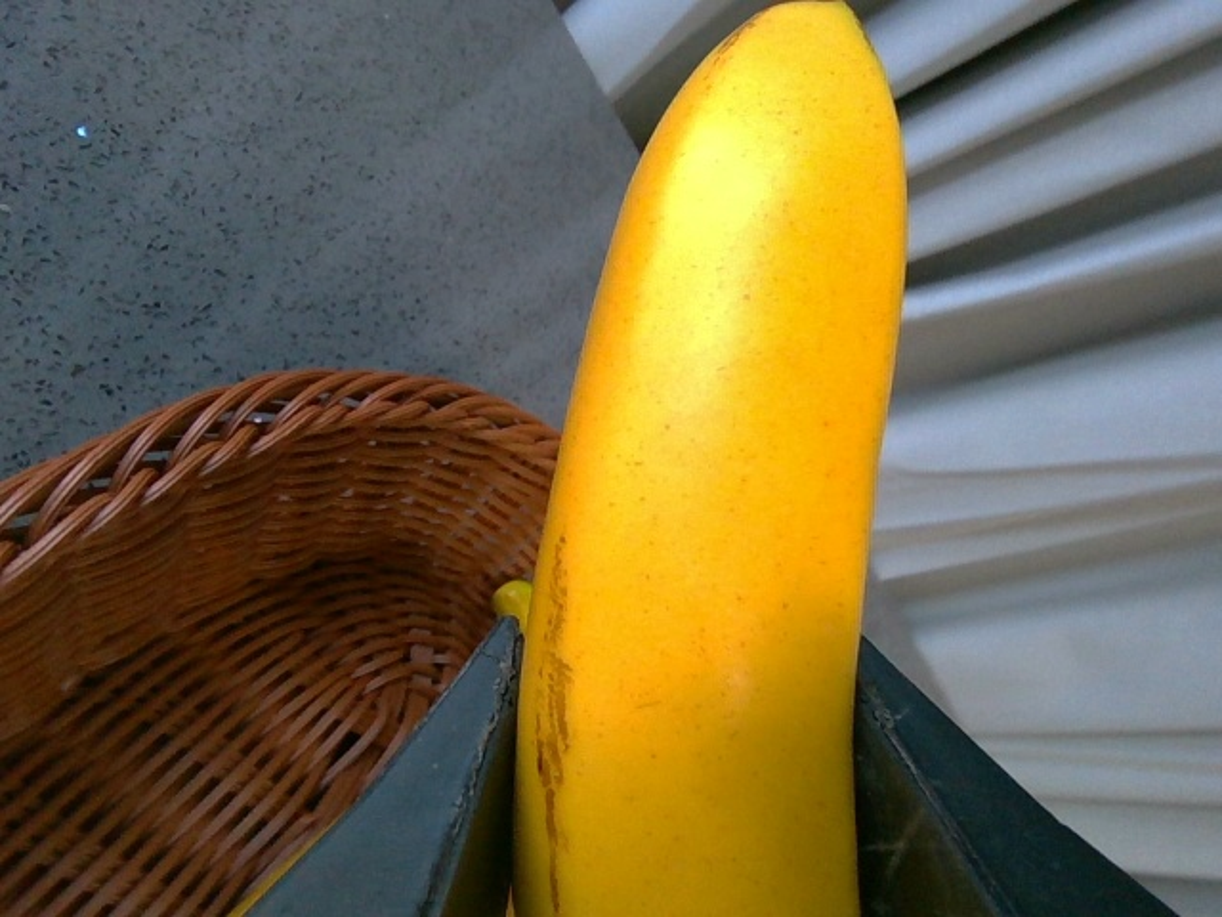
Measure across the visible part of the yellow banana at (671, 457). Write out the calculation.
Real size ≈ 3.4 cm
Opposite edges: (559, 449), (875, 473)
Size in the image = √((875 - 559)² + (473 - 449)²) = 317 px
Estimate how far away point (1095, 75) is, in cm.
33.9
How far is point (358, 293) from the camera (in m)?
0.270
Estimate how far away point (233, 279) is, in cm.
23.4
